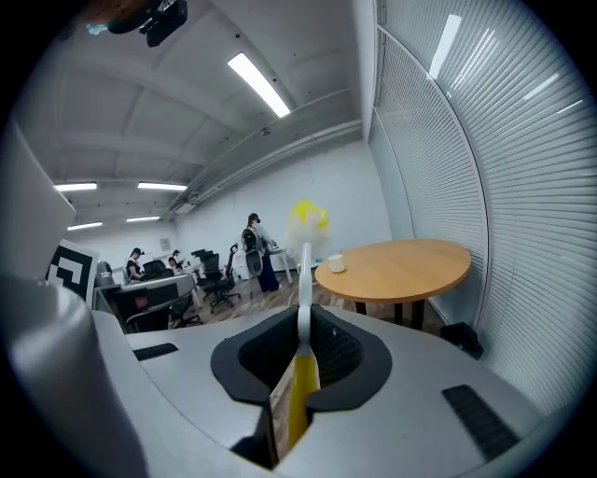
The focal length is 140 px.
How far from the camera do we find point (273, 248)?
2941 millimetres

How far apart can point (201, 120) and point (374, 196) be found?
13.152 feet

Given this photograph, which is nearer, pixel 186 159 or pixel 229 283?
pixel 229 283

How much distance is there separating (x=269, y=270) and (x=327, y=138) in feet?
9.39

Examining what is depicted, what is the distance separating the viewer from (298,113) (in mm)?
2279

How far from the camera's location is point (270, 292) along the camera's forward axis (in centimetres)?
254.4

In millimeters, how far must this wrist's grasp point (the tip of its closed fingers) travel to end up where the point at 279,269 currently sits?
3722

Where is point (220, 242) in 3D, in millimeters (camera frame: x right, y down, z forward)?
(-2737, 161, 4201)

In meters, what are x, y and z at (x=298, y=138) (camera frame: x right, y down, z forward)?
(-0.129, -2.226, 2.804)

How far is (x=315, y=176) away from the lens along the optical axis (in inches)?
119.34

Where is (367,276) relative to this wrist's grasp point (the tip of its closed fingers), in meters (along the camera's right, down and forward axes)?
(0.325, 0.146, 0.556)

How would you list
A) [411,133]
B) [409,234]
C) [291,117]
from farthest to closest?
[291,117]
[409,234]
[411,133]

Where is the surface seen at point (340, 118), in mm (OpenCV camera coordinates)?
(784, -2581, 2470)

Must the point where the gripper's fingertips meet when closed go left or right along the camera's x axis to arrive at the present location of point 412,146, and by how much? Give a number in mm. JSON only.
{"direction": "right", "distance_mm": 946}

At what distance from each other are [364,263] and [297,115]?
3029 mm

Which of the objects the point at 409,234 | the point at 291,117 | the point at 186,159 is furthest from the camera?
the point at 186,159

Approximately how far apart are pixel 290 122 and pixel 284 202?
1.76 m

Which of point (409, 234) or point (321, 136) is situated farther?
point (321, 136)

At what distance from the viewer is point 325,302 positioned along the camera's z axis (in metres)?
1.79

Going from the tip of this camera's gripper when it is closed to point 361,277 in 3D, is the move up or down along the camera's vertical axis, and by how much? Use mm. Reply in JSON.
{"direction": "down", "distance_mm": 152}

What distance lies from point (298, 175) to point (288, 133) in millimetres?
1013

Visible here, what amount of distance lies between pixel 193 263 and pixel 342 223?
4.44m

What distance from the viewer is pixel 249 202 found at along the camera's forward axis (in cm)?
370.5

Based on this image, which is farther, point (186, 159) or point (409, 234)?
point (186, 159)

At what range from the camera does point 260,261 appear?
94.70 inches

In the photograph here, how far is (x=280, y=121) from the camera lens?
7.909 feet

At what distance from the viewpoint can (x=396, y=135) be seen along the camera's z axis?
112.6 centimetres
